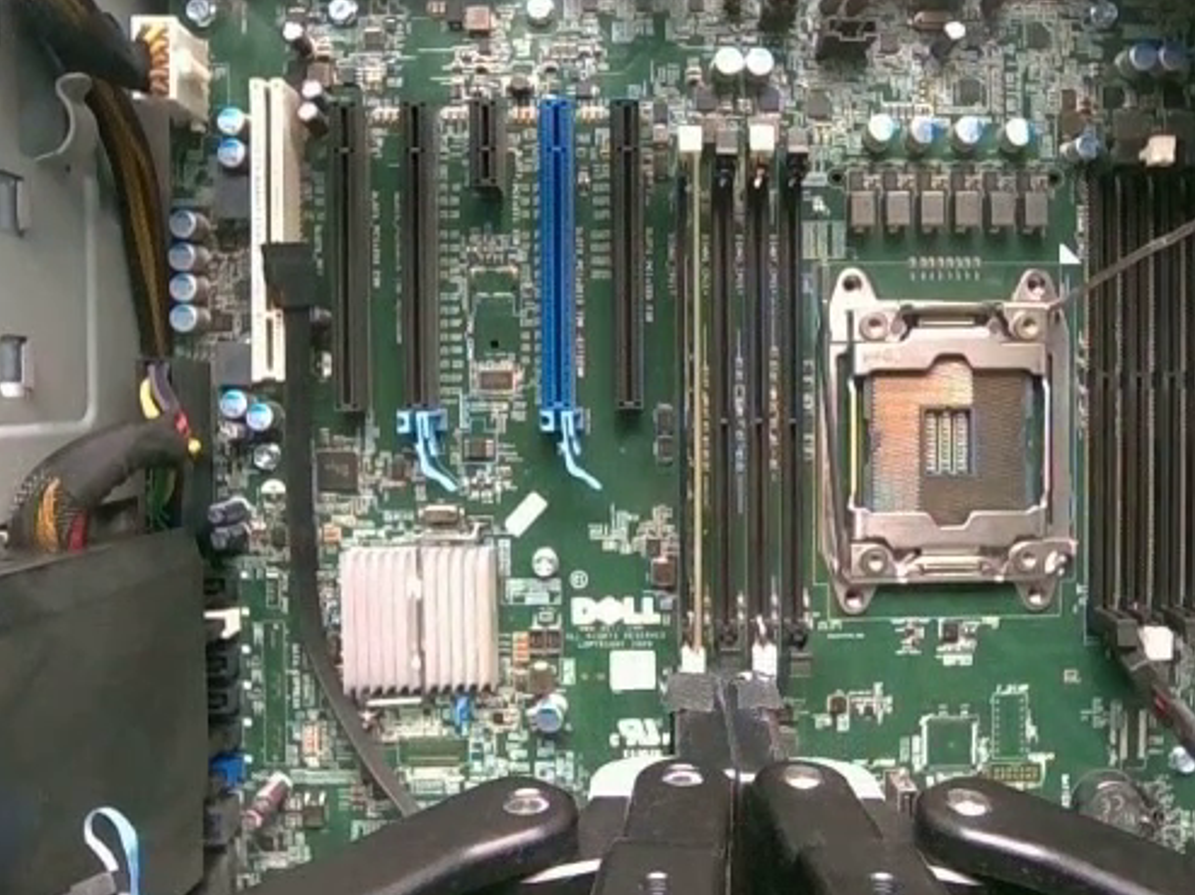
If the robot kept only the right half of the image, would the finned silver heatsink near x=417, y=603 still be visible?

no

Poking the CPU socket so it drifts toward the finned silver heatsink: right or left side, as the camera sees it?

right

If an object sitting exactly at the photo's centre swapped places with the CPU socket, which way would that object move, left or right?

right

With y measured downward from the top of the image, whose center has the higher y number, the CPU socket or the finned silver heatsink?

the finned silver heatsink

